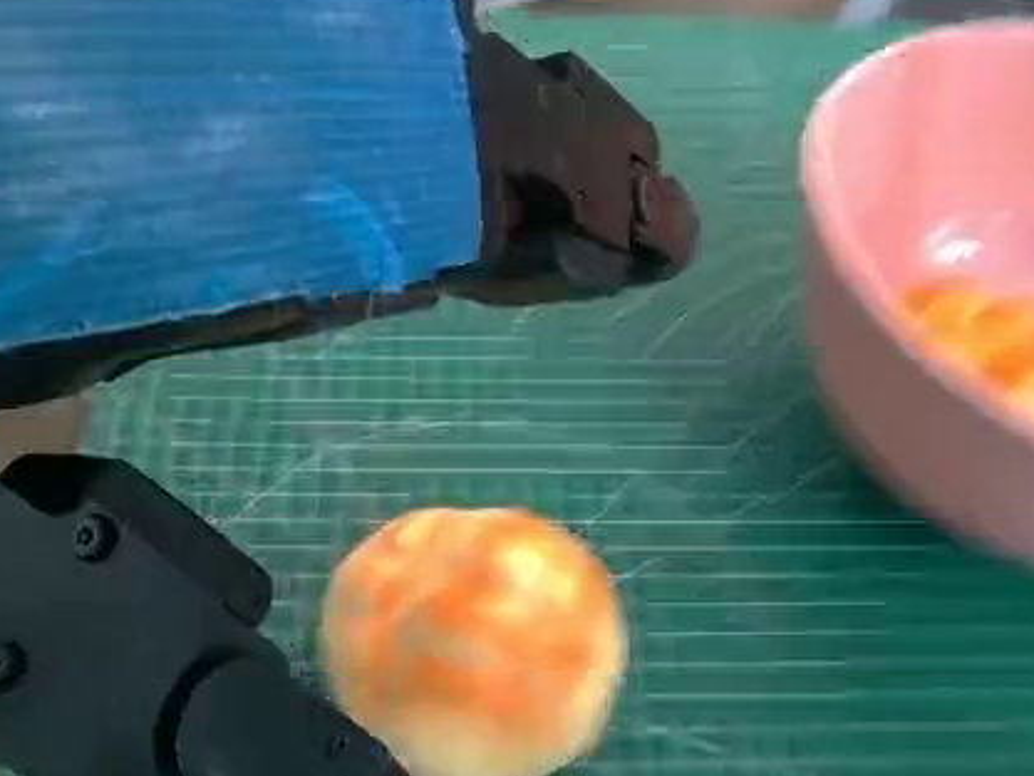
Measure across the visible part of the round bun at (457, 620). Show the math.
Actual size ≈ 7.5 cm
Edges: (374, 537), (588, 751)
Size in the image = √((588 − 374)² + (751 − 537)²) = 303 px
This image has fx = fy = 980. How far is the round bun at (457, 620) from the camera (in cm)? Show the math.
Depth = focal length × actual size ÷ size in the image = 980 × 7.5 ÷ 303 = 24.3 cm
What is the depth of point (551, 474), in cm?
31.1
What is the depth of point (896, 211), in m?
0.348
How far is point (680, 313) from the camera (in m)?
0.355
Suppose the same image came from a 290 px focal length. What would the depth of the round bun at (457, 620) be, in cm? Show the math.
Depth = focal length × actual size ÷ size in the image = 290 × 7.5 ÷ 303 = 7.2 cm
